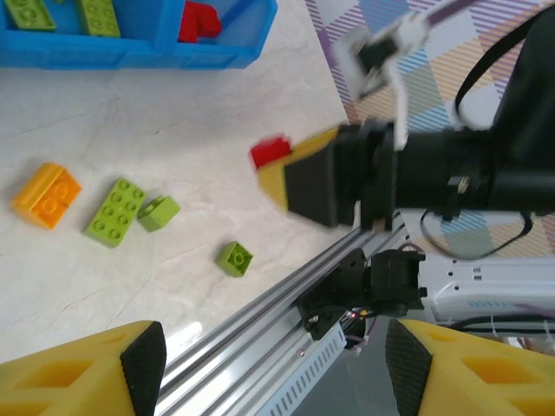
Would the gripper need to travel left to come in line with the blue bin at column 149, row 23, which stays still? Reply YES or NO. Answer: YES
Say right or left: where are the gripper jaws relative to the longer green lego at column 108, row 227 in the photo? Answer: right
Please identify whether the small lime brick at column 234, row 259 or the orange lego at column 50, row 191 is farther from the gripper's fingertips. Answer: the small lime brick
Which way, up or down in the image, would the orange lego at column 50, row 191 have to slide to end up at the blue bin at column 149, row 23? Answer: up
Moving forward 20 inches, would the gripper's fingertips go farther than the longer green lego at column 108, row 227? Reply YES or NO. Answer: YES
